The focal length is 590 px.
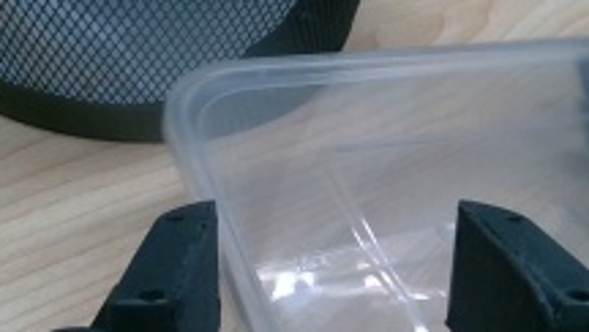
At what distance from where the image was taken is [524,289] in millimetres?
81

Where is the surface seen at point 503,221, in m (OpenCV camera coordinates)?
(0.034, 0.009, 0.098)

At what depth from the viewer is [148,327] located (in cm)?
7.3

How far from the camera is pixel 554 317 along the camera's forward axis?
0.243 feet

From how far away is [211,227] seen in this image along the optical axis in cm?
10.3

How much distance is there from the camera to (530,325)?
79 millimetres

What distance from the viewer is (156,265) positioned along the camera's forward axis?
0.083 meters

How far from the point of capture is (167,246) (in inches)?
3.52

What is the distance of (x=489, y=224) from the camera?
0.313 ft

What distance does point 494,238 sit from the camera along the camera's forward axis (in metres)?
0.091
